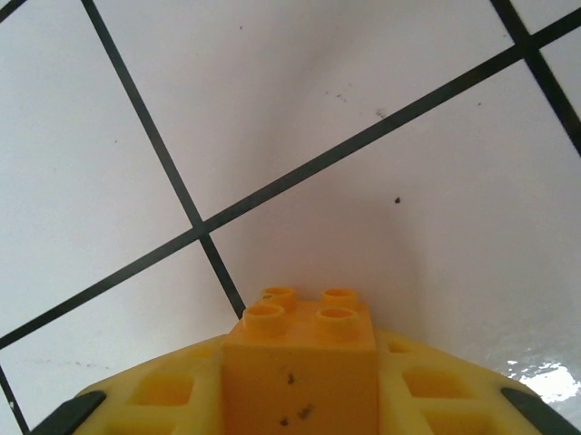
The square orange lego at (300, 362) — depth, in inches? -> 2.6 in
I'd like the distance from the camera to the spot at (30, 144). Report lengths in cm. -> 12.4 cm
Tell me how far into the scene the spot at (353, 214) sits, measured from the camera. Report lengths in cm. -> 9.9 cm
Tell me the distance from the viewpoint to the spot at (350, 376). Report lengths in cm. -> 6.6 cm
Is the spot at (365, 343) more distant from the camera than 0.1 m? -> no
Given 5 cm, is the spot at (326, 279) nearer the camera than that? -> no
